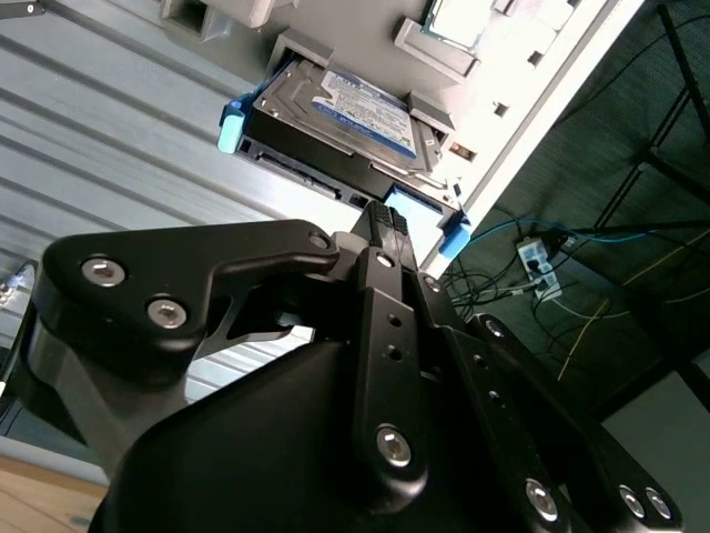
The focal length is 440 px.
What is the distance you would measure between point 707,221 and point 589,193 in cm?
33.2

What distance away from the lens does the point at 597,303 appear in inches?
56.45

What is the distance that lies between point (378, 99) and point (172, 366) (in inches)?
9.69

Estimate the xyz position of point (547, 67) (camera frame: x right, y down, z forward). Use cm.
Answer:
(13.8, -14.0, 30.9)

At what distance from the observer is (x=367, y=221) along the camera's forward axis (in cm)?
15.3

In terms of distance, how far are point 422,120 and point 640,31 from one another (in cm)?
105.5

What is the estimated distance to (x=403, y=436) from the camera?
2.66 inches

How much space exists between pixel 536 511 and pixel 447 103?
0.979 ft

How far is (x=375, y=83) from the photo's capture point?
311mm

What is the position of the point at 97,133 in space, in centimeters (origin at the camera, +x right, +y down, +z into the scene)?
(-20.6, -10.5, 34.8)

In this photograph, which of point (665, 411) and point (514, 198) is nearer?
point (514, 198)

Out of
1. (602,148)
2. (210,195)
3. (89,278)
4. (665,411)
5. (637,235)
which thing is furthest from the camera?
(665,411)

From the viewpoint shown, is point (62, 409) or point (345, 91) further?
point (345, 91)

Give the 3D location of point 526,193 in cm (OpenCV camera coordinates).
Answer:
(49.3, -20.1, 124.8)

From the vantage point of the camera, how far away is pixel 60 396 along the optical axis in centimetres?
7.5

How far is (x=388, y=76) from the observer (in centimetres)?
30.8

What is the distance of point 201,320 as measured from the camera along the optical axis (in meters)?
0.074

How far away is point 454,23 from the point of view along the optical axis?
0.912 feet

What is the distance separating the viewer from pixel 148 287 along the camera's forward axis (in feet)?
0.242

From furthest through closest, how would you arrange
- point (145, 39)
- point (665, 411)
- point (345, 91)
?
point (665, 411)
point (145, 39)
point (345, 91)

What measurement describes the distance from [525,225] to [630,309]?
47.0 cm

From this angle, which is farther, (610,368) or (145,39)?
(610,368)

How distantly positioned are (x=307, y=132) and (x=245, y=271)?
0.107 metres
